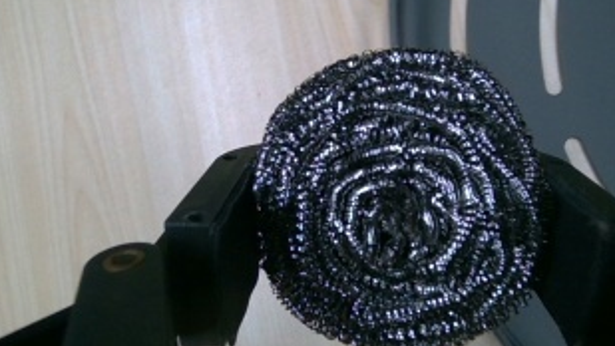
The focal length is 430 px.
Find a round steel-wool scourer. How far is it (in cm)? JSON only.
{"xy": [401, 185], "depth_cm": 6.4}
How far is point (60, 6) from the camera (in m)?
0.223
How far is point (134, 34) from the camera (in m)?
0.218
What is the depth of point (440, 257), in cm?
6.8
